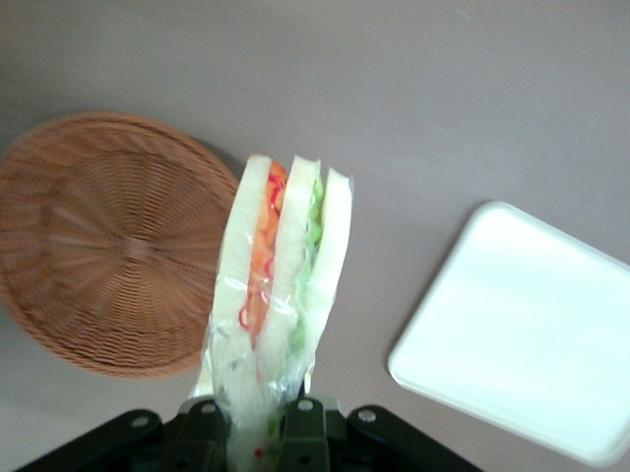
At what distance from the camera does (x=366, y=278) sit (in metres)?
0.472

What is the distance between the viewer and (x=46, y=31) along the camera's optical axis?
1.276ft

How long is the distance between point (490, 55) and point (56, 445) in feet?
2.374

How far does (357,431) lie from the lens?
4.23 inches

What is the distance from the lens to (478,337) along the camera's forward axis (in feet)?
1.634

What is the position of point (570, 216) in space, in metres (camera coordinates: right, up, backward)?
(0.308, 0.030, -0.462)

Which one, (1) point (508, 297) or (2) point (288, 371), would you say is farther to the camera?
(1) point (508, 297)

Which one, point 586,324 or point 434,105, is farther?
point 586,324

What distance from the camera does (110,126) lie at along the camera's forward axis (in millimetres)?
382

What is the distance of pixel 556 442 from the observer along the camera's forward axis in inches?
21.41

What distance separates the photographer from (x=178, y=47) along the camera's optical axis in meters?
0.398

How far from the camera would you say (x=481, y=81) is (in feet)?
1.376

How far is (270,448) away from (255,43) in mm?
400

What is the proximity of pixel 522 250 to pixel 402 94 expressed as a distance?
241 millimetres

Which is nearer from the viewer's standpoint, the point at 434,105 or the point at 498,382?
the point at 434,105

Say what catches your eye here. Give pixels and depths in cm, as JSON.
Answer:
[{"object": "reddish-brown wicker basket", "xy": [109, 246], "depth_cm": 43.4}, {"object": "sandwich", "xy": [280, 285], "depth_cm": 12.4}, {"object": "cream-beige tray", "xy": [522, 324], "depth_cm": 49.7}]

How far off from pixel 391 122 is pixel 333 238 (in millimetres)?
332

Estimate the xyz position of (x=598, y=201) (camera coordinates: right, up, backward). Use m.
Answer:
(0.340, 0.049, -0.459)
